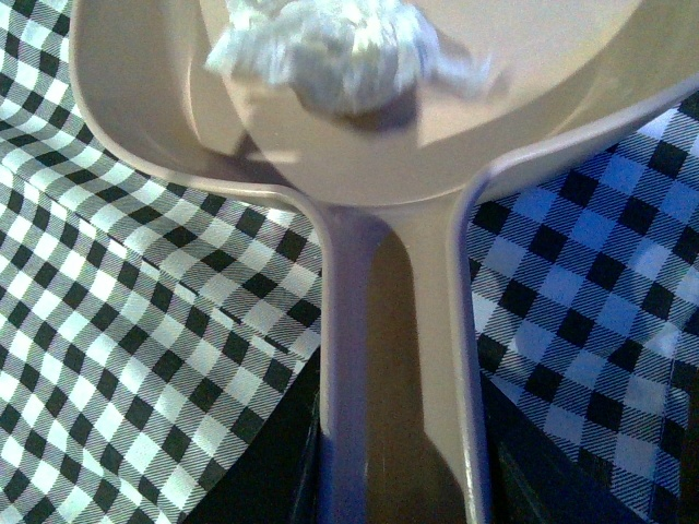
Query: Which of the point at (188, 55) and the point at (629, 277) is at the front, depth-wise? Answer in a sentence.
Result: The point at (629, 277) is nearer the lens.
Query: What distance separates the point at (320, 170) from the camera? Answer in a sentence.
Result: It's about 15.7 cm away.
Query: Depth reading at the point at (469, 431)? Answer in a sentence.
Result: It's roughly 7.2 cm from the lens.
